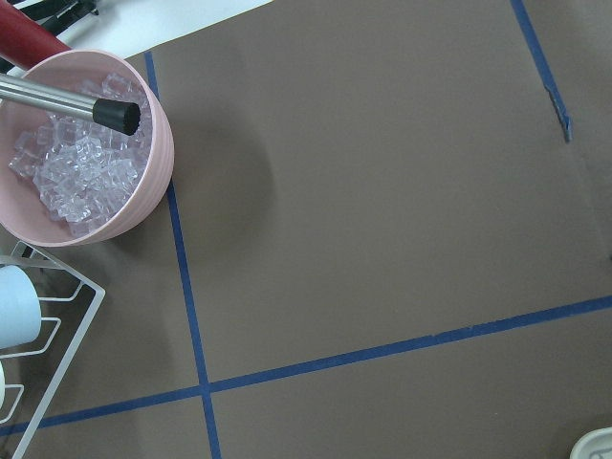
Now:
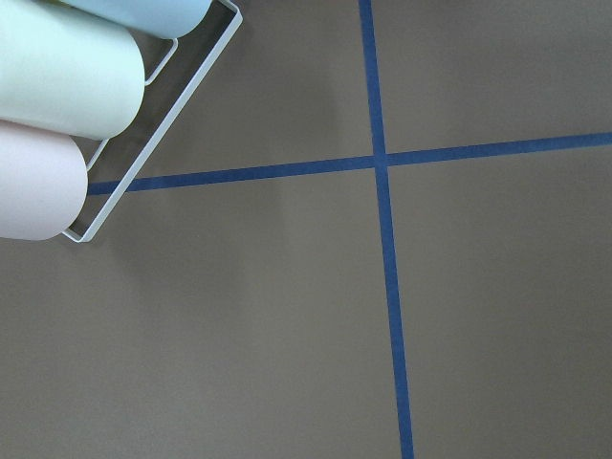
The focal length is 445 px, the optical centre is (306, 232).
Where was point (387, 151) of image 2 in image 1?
[209, 381]
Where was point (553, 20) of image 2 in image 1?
[318, 262]
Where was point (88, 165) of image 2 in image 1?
[10, 414]
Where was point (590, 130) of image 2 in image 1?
[360, 347]
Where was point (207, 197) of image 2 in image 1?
[89, 429]
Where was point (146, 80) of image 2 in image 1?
[45, 346]
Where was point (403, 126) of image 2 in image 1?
[218, 360]
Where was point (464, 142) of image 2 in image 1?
[264, 367]
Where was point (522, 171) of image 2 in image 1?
[311, 387]
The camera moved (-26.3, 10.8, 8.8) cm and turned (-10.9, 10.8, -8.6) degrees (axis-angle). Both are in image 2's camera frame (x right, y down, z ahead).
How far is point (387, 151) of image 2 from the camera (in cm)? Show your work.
Same point in image 1: (209, 381)
Lens distortion: small
Without the rotation = (209, 381) rotated by (10.9, -10.8, 8.6) degrees = (107, 275)
Disparity in x = 107 - 387 = -280 px
Pixels from centre = 107 - 306 = -199 px
Depth = (focal length * move right - pixels from centre * move ahead) / disparity = (445 * (-26.3) - (-199) * 8.8) / (-280) = (-11703.5 - (-1751.2)) / (-280) = -9952.3 / (-280) = 35.5 cm
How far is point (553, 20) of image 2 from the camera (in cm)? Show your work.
Same point in image 1: (318, 262)
Lens distortion: small
Without the rotation = (318, 262) rotated by (10.9, -10.8, 8.6) degrees = (235, 172)
Disparity in x = 235 - 553 = -318 px
Pixels from centre = 235 - 306 = -71 px
Depth = (focal length * move right - pixels from centre * move ahead) / disparity = (445 * (-26.3) - (-71) * 8.8) / (-318) = (-11703.5 - (-624.8)) / (-318) = -11078.7 / (-318) = 34.8 cm
